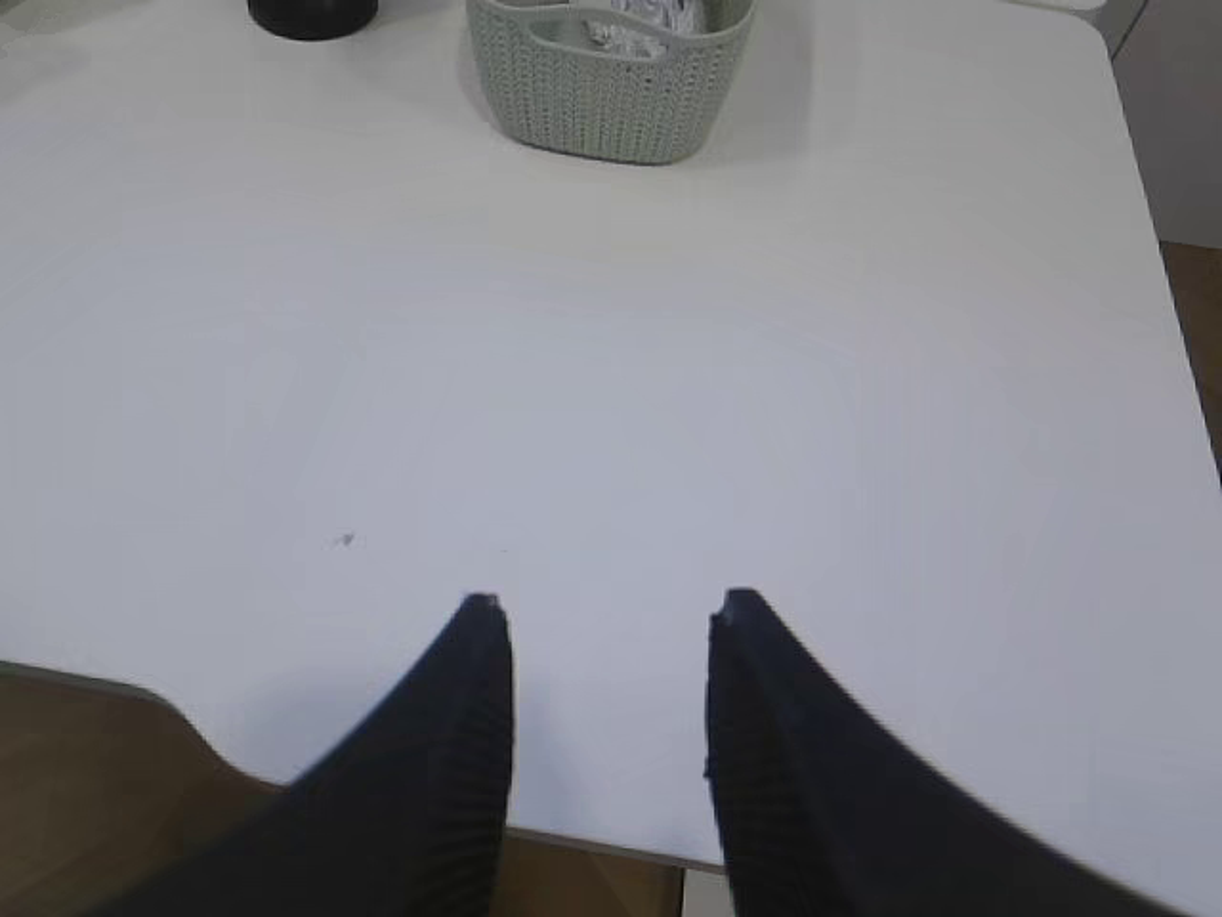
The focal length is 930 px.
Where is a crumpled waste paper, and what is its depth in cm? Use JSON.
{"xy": [648, 42], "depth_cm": 45.6}
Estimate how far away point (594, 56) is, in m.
0.461
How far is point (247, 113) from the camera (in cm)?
52.8
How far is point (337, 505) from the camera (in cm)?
39.5
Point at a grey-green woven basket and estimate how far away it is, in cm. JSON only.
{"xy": [611, 86], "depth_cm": 47.7}
